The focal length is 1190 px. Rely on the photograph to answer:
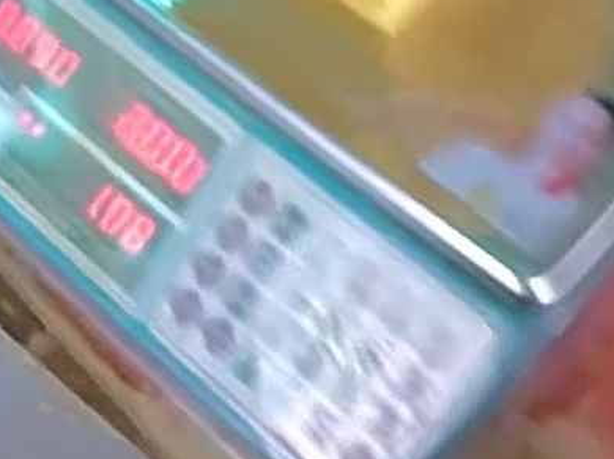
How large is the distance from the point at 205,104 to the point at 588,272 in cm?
16.3

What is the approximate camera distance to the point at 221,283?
45.7 cm

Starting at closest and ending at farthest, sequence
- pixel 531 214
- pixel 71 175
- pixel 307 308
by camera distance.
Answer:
1. pixel 531 214
2. pixel 307 308
3. pixel 71 175

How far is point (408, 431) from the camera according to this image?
416 millimetres

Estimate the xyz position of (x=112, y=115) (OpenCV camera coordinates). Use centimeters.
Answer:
(-7.9, -4.6, 48.7)

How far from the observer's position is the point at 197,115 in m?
0.465

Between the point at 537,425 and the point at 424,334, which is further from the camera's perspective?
the point at 537,425

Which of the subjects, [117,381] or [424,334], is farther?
[117,381]

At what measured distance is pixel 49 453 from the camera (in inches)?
70.18

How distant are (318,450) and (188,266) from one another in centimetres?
8.9

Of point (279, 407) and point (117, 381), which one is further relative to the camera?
point (117, 381)

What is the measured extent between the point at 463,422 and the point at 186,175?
0.481ft

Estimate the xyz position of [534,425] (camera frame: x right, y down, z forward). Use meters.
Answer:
(0.089, 0.076, 0.462)

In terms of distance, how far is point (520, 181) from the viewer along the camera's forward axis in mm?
402

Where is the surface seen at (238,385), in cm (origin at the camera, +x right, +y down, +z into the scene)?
(-2.6, 6.0, 45.5)

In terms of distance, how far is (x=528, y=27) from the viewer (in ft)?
1.534

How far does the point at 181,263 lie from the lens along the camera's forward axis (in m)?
0.466

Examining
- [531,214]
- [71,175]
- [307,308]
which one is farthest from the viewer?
[71,175]

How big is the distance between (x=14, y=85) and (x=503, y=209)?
0.728 feet

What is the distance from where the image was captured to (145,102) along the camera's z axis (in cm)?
47.8

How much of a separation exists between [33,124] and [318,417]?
175 mm

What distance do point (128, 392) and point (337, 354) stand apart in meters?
0.114

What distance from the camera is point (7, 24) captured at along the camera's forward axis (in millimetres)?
512
